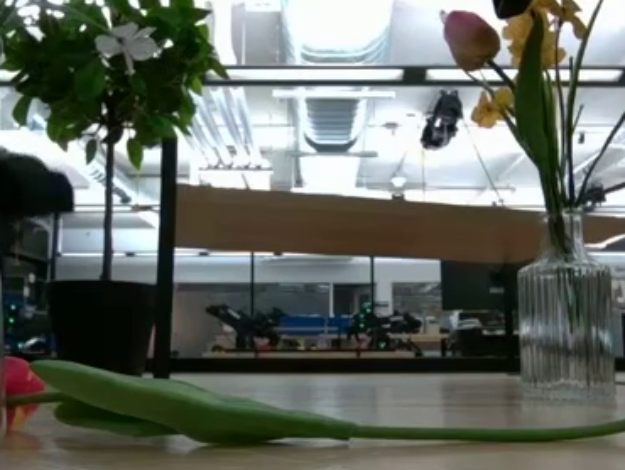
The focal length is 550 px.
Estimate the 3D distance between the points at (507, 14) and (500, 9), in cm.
1.8
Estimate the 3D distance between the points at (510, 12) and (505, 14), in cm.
0.3
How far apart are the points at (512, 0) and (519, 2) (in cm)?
0.5
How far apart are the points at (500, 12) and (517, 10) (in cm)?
1.8
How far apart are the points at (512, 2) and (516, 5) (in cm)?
0.5
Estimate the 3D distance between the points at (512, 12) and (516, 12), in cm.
0.3
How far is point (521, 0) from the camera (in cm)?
36.7
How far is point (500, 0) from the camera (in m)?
0.396
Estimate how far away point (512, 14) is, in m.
0.383
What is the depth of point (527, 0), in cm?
36.9
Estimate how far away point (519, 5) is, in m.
0.373
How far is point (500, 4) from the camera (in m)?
0.396
